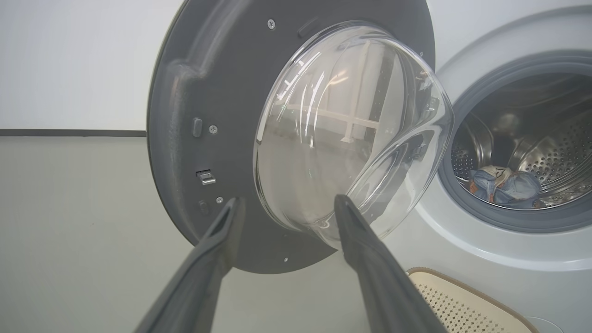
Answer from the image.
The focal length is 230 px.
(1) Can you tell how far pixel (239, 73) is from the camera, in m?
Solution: 0.194 m.
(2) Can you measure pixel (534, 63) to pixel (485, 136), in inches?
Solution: 15.2 in.
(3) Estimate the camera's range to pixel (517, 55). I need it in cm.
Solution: 36.1 cm.
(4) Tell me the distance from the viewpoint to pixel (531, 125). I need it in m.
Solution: 0.618 m.
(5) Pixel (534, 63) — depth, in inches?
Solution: 13.8 in.
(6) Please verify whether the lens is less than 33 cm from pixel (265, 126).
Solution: Yes.
